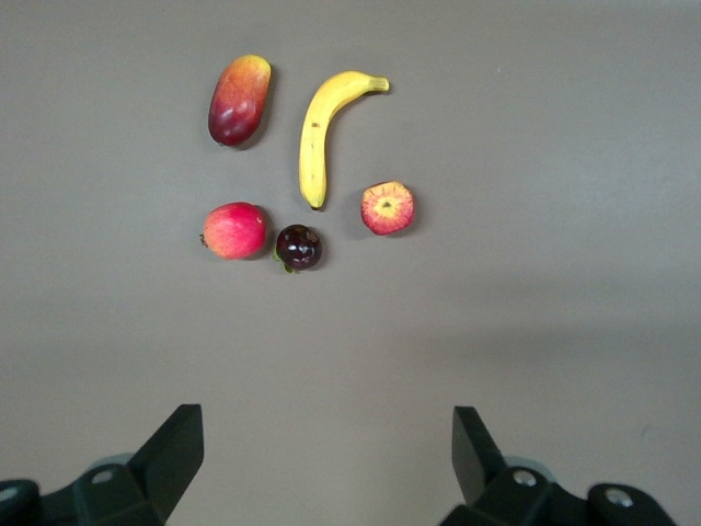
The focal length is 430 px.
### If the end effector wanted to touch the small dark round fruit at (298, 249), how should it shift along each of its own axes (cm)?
6.1 centimetres left; 5.2 centimetres up; 38.3 centimetres forward.

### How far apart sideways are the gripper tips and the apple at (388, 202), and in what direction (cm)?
5.1 centimetres right.

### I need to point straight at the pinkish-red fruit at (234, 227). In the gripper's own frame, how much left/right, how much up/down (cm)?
14.0 centimetres left; 8.0 centimetres up.

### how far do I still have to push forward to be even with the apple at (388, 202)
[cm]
36.3 centimetres.

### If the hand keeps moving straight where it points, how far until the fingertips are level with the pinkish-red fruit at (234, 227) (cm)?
37.6 centimetres.

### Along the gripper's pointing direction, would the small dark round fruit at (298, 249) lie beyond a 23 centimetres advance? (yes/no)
Yes.

